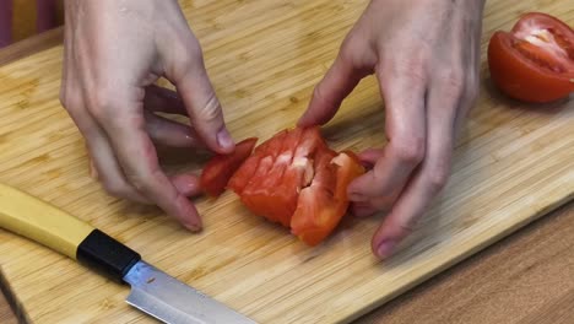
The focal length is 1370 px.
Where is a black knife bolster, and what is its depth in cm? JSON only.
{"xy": [106, 255], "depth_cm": 65.5}
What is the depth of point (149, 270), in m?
0.656
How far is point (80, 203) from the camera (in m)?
0.695
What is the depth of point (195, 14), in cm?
79.3
